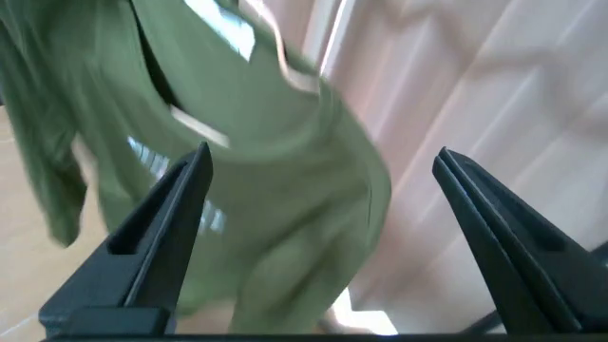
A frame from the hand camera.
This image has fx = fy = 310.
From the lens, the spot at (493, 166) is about 0.591 meters away.
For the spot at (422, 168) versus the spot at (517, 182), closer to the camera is the spot at (517, 182).
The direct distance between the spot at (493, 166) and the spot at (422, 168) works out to 0.133 meters.
